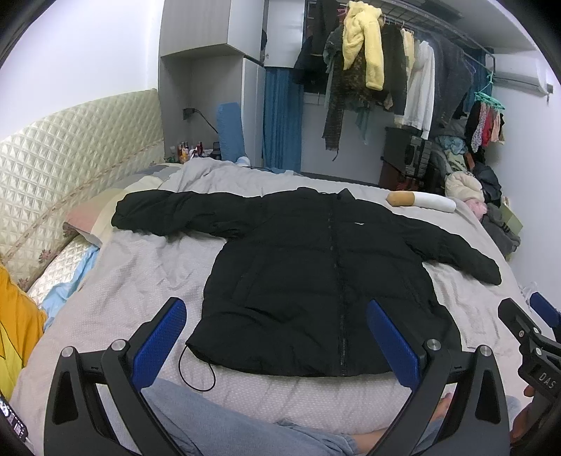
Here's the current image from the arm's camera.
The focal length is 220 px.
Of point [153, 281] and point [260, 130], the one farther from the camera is point [260, 130].
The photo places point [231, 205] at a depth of 64.6 cm.
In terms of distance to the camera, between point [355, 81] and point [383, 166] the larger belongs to point [383, 166].
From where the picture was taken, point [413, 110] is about 114.2 cm away.
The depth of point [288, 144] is 222.0 cm.
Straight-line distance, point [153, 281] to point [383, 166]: 255.4 cm.
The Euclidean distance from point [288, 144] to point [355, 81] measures 124.3 cm.
